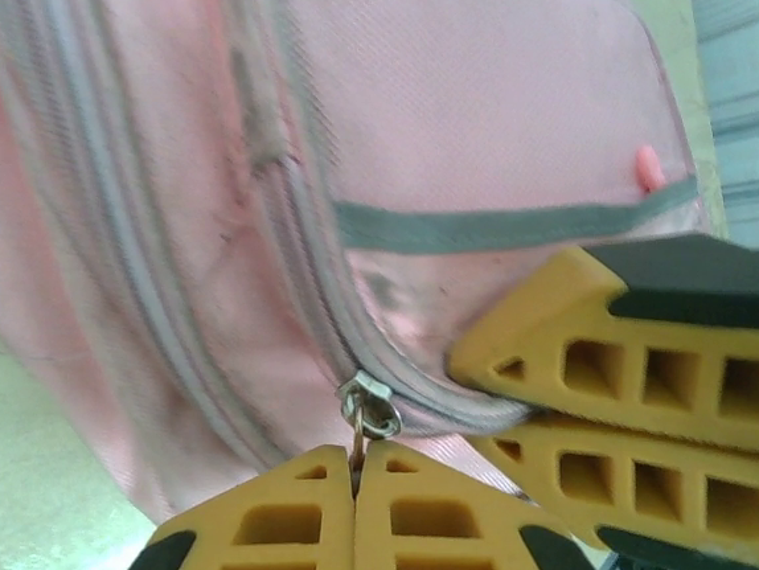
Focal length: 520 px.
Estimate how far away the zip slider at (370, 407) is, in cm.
8.8
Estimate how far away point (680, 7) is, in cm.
50.1
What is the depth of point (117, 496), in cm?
16.7
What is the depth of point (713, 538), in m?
0.089
